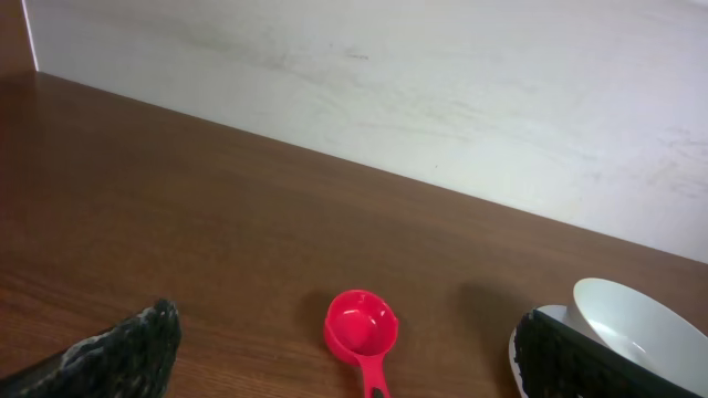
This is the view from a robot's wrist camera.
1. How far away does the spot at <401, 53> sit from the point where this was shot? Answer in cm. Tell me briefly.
The camera sees the spot at <401, 53> at a depth of 54.7 centimetres.
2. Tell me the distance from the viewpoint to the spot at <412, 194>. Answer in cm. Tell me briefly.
The spot at <412, 194> appears at a camera distance of 58.5 centimetres.
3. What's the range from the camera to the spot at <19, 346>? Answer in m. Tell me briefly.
The depth of the spot at <19, 346> is 0.230 metres.
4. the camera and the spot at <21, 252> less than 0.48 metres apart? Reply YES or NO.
YES.
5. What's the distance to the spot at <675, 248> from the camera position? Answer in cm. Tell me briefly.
The range from the camera to the spot at <675, 248> is 65.6 centimetres.
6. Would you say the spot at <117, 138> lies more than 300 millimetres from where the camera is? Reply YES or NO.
YES.
